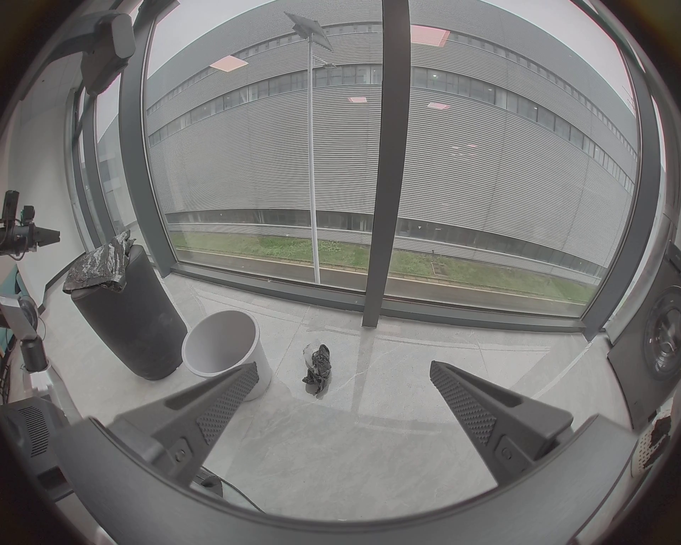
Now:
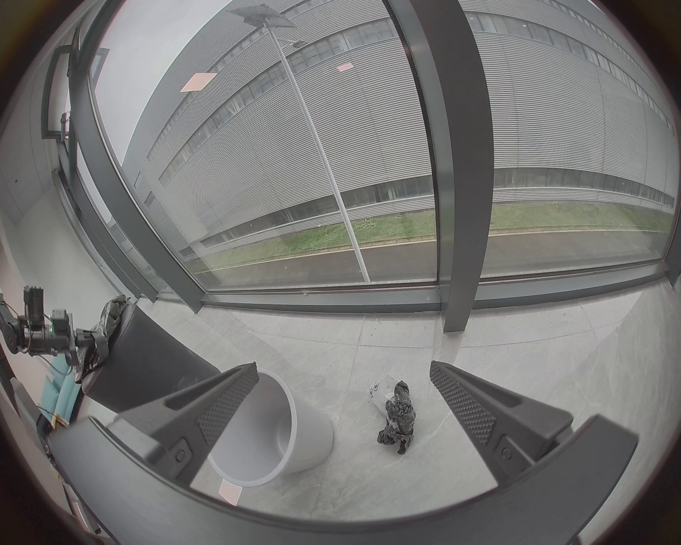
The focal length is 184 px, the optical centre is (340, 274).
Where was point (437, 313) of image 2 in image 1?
[361, 313]
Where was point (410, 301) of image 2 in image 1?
[343, 301]
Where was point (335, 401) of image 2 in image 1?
[276, 356]
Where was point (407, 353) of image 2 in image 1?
[334, 334]
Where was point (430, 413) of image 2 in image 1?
[342, 373]
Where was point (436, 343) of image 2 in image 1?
[356, 331]
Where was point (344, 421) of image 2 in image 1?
[280, 370]
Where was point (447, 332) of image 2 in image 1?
[364, 326]
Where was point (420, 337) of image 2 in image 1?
[345, 326]
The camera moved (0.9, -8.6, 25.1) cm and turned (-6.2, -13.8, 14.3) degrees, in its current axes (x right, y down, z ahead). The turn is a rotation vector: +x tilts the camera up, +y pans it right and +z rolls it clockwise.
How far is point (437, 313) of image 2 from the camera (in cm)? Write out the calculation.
In image 1: (361, 313)
Lens distortion: too large to triangulate
Depth ~ 54.7 cm
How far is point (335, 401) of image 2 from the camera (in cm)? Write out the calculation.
In image 1: (276, 356)
Lens distortion: too large to triangulate
Depth ~ 45.6 cm
